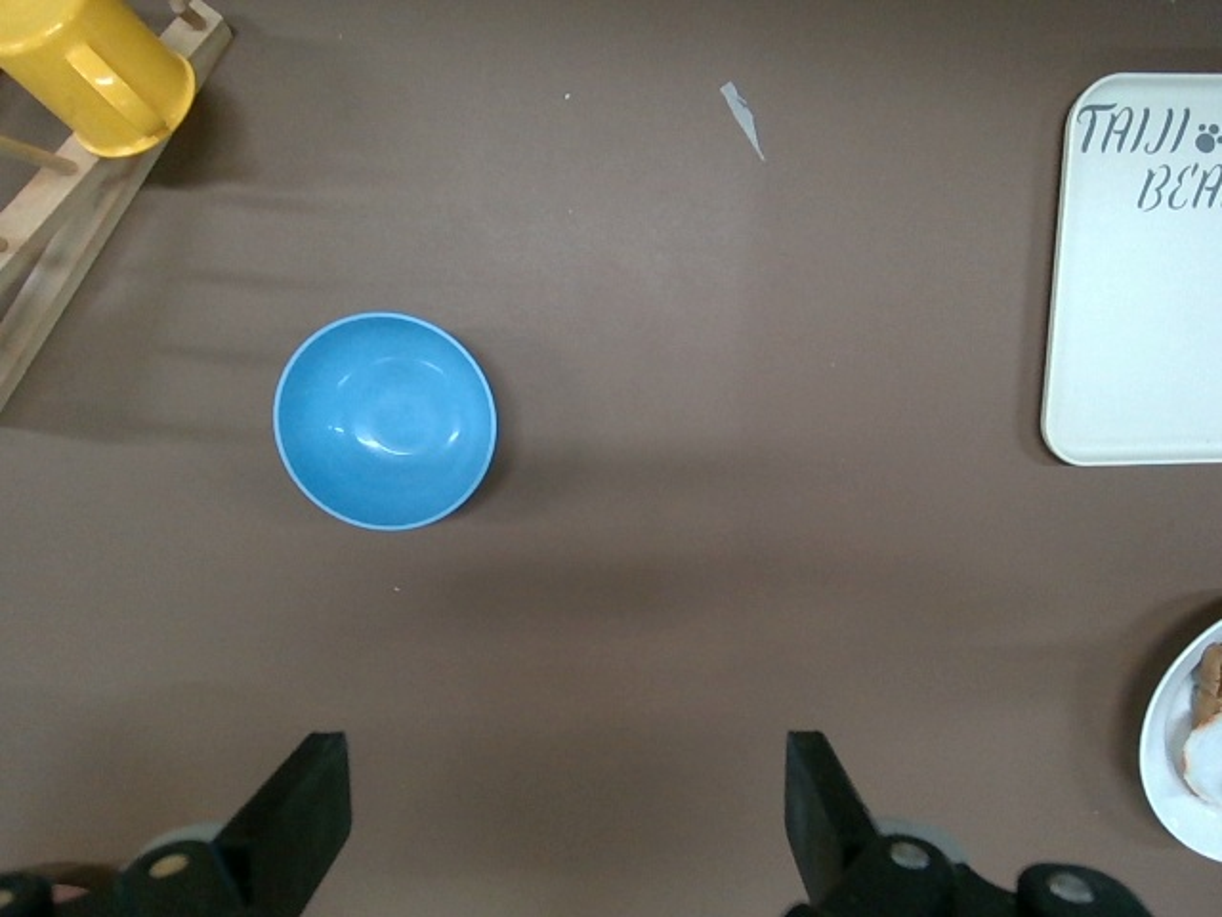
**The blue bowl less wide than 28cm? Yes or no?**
Yes

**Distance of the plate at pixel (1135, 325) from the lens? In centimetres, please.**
52.2cm

